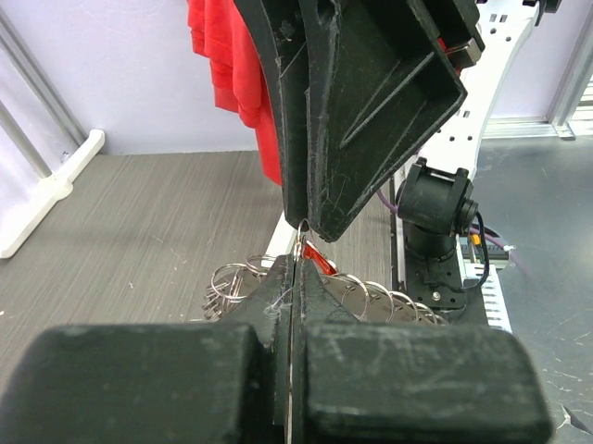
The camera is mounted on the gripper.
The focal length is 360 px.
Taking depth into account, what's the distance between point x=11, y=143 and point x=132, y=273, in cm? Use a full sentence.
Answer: Between point x=11, y=143 and point x=132, y=273, the distance is 39.9 centimetres.
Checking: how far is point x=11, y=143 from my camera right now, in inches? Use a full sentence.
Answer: In this image, the depth of point x=11, y=143 is roughly 27.7 inches.
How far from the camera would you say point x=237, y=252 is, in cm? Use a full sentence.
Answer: The camera sees point x=237, y=252 at a depth of 57.3 centimetres.
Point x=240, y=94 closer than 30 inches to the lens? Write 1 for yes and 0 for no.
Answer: 1
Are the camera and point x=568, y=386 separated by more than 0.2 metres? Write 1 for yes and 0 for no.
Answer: 1
